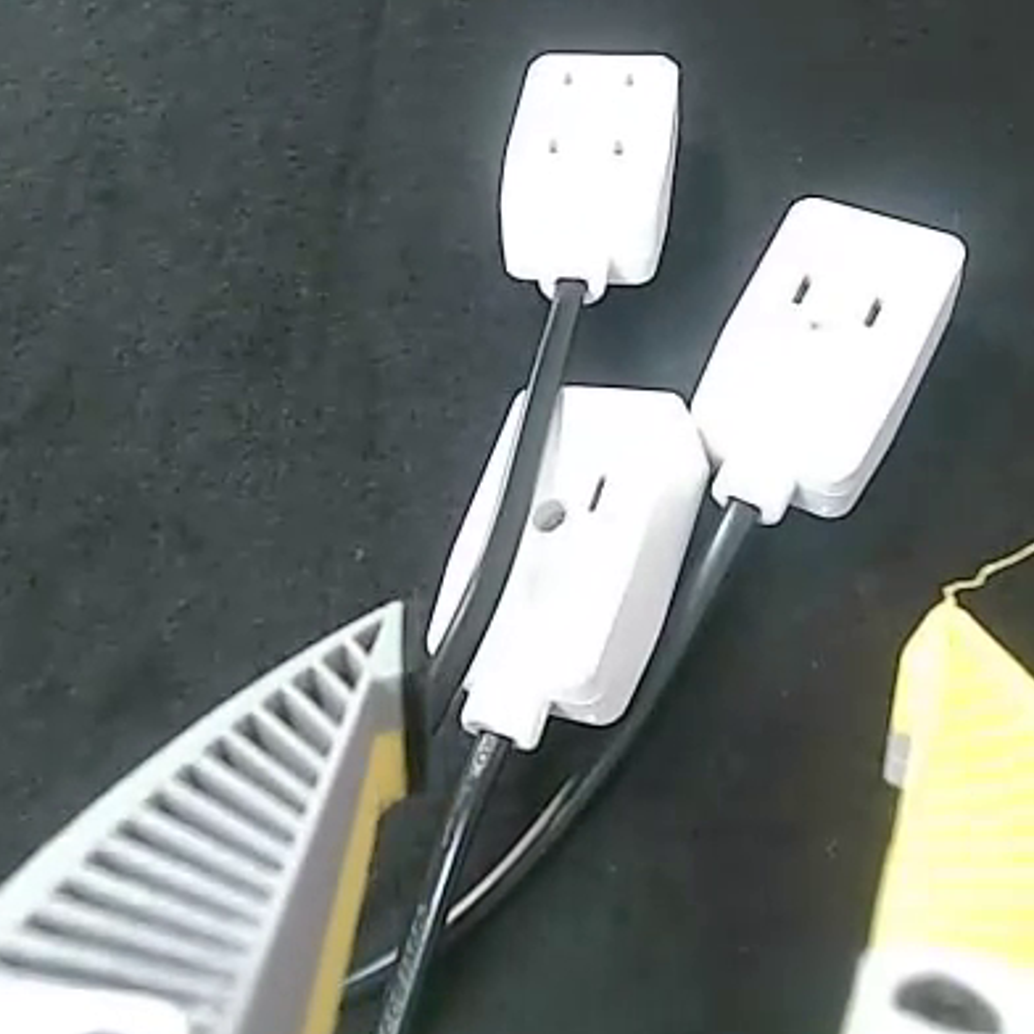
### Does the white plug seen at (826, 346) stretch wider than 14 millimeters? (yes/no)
yes

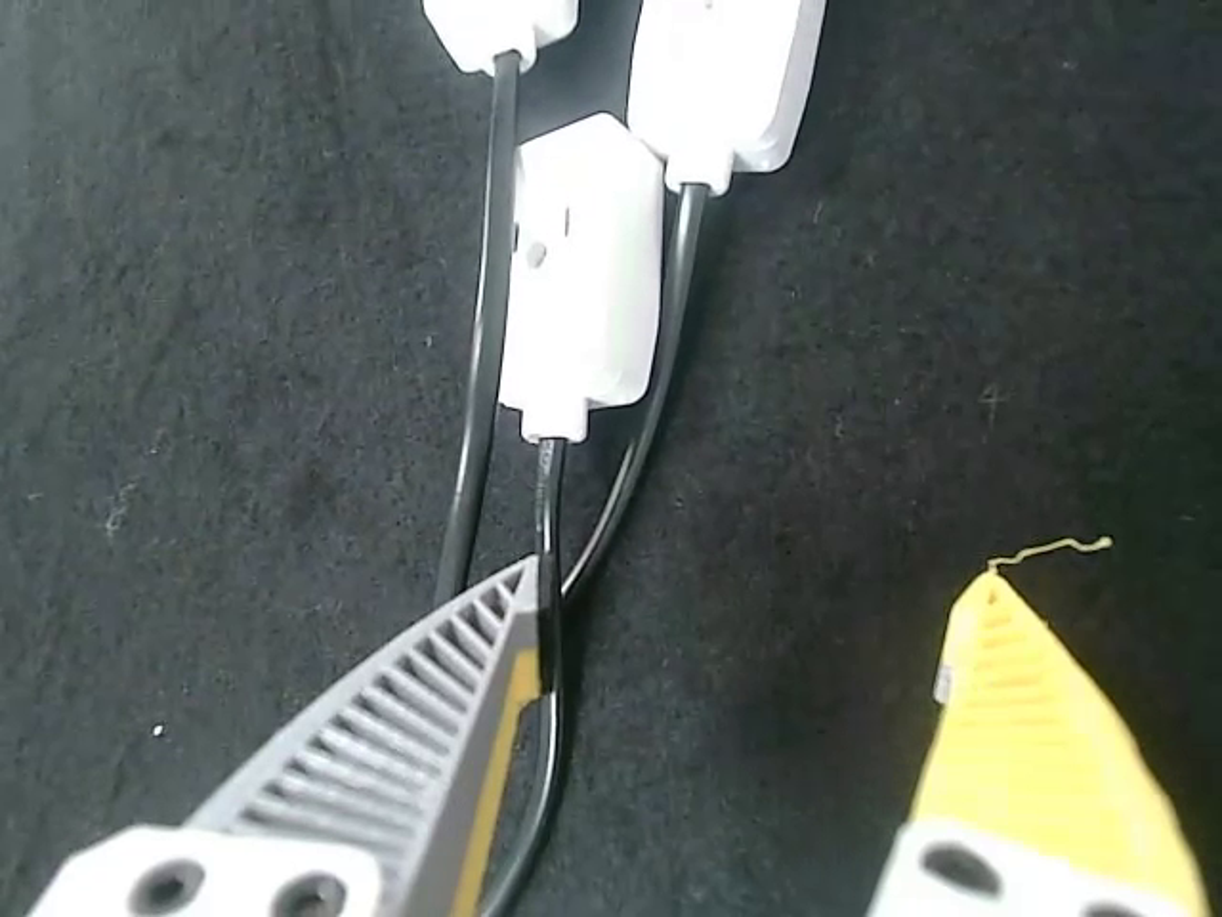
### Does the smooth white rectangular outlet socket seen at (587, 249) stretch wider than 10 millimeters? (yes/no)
yes

